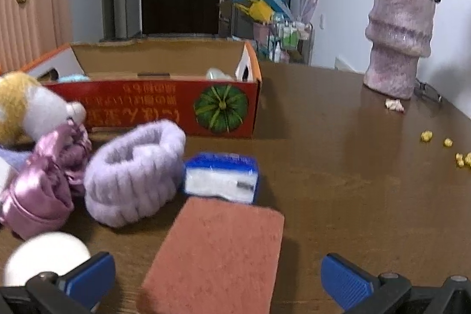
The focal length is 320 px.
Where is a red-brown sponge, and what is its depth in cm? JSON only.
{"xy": [218, 265], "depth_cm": 17.6}
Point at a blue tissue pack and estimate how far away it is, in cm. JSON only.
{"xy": [223, 178], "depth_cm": 22.1}
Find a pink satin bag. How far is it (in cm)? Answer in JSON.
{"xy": [43, 188], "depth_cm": 20.1}
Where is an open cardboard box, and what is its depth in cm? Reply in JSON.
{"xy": [171, 111], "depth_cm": 34.1}
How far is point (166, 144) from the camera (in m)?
0.241
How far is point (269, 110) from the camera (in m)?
0.434
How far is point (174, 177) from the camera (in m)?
0.249
